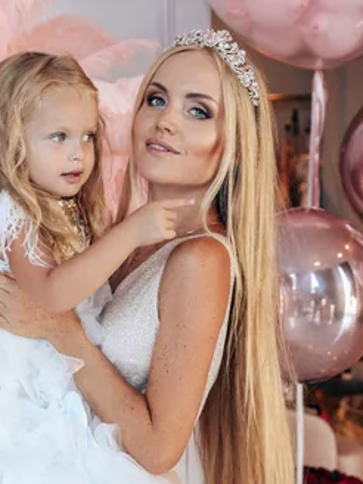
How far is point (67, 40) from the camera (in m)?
2.342
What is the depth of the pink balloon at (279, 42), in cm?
253.5
